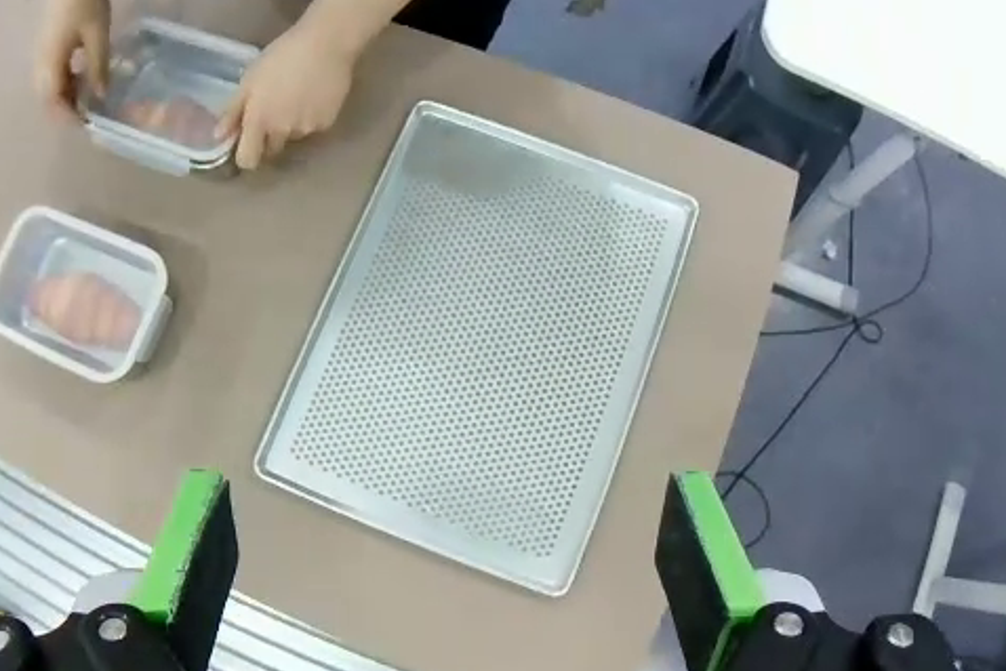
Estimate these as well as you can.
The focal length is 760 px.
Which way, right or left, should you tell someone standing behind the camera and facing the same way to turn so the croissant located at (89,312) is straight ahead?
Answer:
left
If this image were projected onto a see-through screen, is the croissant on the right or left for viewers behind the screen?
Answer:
right
